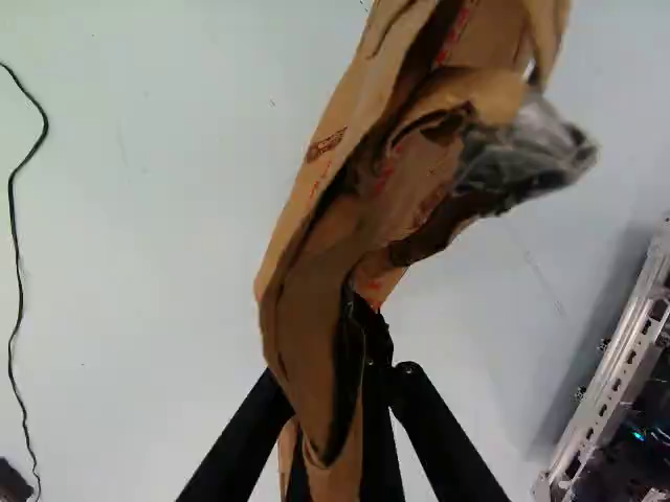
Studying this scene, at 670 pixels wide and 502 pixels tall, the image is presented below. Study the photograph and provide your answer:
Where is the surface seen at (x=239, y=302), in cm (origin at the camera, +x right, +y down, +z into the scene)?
(-20.2, 8.1, 48.6)

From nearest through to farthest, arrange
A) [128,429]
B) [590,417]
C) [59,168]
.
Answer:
[590,417], [59,168], [128,429]

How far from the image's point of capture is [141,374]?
0.569 metres

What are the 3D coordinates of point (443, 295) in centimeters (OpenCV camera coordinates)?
(17.2, 6.0, 43.1)

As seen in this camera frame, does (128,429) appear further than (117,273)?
Yes

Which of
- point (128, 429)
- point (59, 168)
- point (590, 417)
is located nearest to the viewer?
point (590, 417)

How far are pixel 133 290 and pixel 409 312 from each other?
55.4 cm

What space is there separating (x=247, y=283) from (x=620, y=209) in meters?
0.619

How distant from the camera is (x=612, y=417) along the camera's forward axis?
1.205ft

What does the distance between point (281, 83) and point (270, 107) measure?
0.037 metres

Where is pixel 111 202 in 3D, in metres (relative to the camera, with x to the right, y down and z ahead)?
(-0.437, -0.110, 0.467)

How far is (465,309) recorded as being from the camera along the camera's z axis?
1.421ft

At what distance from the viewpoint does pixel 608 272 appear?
391mm

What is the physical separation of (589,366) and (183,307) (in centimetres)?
77.7

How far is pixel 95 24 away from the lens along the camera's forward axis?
1.270ft

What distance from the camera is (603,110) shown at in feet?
1.101

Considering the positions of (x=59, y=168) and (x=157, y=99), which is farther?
(x=59, y=168)

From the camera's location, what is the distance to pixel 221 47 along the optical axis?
0.375 metres

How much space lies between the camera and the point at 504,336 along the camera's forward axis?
439 mm

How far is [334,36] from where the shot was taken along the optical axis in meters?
0.353

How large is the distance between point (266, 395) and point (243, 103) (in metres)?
0.436

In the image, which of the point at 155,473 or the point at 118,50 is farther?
the point at 155,473

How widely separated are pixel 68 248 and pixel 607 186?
975 mm
